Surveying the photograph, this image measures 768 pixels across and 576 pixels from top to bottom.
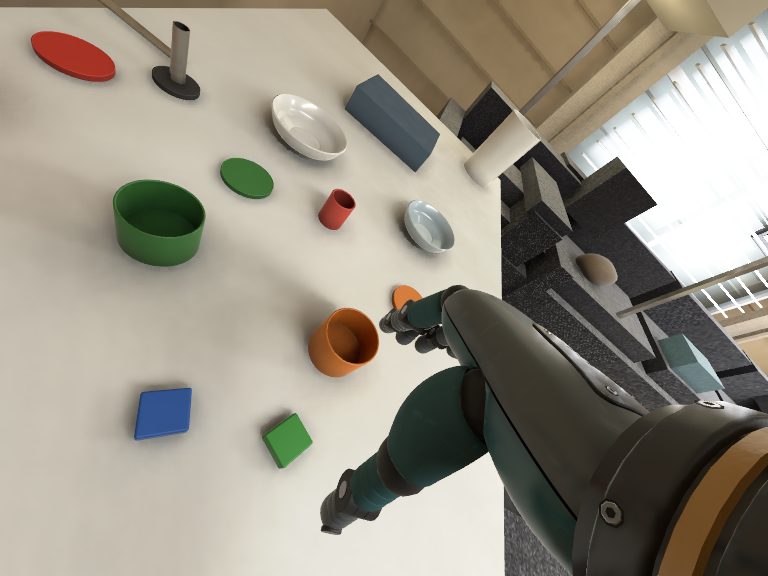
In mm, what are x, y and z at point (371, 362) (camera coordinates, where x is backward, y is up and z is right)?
(-379, -98, -16)

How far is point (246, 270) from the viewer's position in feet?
1.12

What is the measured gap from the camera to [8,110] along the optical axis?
10.98 inches

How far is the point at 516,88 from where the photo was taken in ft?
7.44

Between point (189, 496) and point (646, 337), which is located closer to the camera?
point (189, 496)

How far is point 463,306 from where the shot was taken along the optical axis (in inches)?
4.72

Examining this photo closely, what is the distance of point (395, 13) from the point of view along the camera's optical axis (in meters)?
2.17

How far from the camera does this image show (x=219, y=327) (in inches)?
11.57

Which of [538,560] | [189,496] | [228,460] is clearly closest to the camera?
[189,496]

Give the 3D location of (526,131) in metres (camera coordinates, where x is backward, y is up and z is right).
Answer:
(-0.815, 0.441, 0.402)

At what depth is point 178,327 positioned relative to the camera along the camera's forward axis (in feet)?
0.90

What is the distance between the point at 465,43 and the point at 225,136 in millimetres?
2528

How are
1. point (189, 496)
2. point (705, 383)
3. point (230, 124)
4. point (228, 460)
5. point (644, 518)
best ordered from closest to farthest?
point (644, 518) → point (189, 496) → point (228, 460) → point (230, 124) → point (705, 383)

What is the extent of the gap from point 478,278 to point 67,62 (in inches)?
27.54

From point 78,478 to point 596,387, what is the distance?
309mm

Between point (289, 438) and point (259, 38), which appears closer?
point (289, 438)

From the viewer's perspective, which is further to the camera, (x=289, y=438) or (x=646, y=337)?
(x=646, y=337)

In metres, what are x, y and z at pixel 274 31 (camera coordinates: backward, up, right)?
(-0.661, 0.586, -0.250)

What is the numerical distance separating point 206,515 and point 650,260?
2.63 metres

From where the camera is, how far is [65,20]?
1.188 ft

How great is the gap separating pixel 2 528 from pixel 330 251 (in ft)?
1.18

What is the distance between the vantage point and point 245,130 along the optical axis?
1.483 feet

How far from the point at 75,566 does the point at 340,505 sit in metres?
0.20
